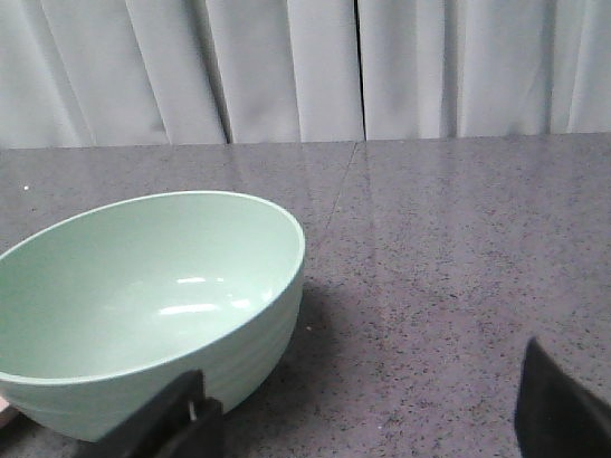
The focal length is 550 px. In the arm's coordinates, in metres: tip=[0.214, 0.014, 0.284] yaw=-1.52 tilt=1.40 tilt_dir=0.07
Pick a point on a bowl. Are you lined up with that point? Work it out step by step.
Bowl: pixel (140, 290)
Spot straight below the gripper: below the image
Offset right in the image ≈ -0.180 m
Offset up in the image ≈ 0.258 m
Image right, in the arm's axes = (cos(yaw), sin(yaw)) = (cos(-1.52), sin(-1.52)) = (0.051, -0.999)
Image up, in the arm's axes = (-sin(yaw), cos(yaw)) = (0.999, 0.051)
Move = offset right × image right + offset up × image up = -0.180 × (0.051, -0.999) + 0.258 × (0.999, 0.051) = (0.249, 0.193) m
New position = tip + move = (0.214, 0.014) + (0.249, 0.193) = (0.463, 0.207) m
Distance to move = √(0.249² + 0.193²) = 0.315 m
Lined up (within 0.02 m)? 0.315 ≥ 0.02, so no
